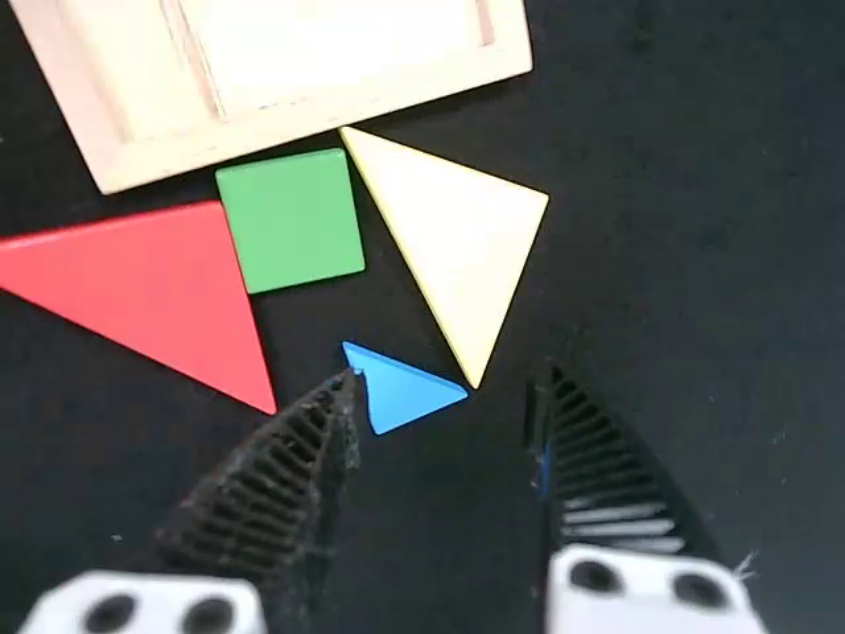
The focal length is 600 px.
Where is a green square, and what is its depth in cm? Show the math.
Location: (292, 218)
Edge pixels: (279, 158), (303, 282)
Apparent size = sqrt((303 - 279)^2 + (282 - 158)^2) = 126 px
Actual size ≈ 3.6 cm
Depth = focal length * actual size / apparent size = 600 * 3.6 / 126 = 17.1 cm
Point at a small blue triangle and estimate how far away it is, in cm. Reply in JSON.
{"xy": [399, 391], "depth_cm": 19.7}
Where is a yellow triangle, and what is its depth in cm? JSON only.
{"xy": [456, 238], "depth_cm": 18.7}
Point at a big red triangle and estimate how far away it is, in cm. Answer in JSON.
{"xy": [147, 297], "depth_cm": 16.6}
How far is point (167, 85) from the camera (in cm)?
15.3
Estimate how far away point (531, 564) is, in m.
0.258
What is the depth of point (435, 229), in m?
0.183
